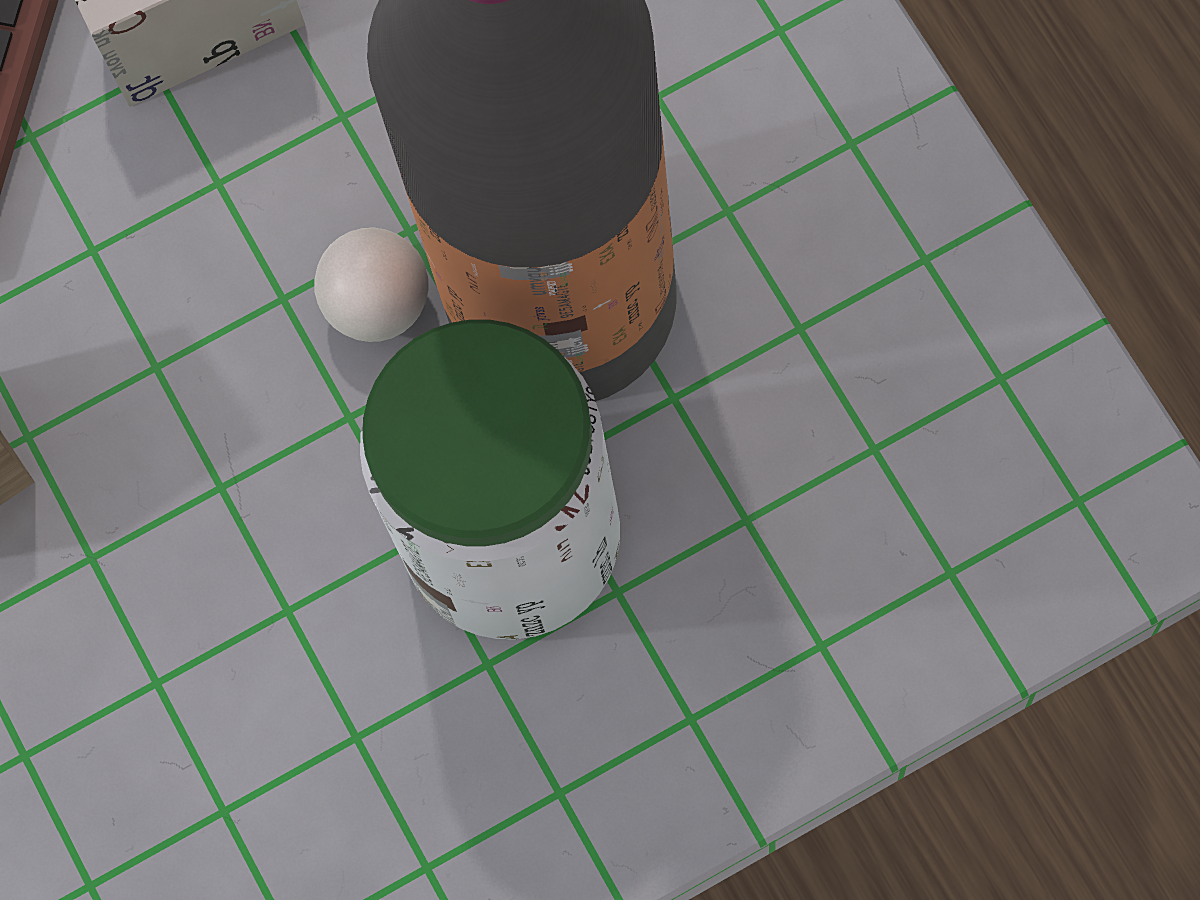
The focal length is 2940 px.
**Question:** I want to know how far the spot at pixel (434, 581) is from the camera. (in cm) Round it. Digits only.
**Answer:** 102

**Question:** If you stretched a string from the spot at pixel (884, 127) straight to the ball at pixel (371, 284), how long would it be (cm)? Round it. Digits only.
**Answer:** 21

**Question:** For this image, is the ball at pixel (371, 284) less than 150cm away from the camera? Write 1 for yes and 0 for no.
**Answer:** 1

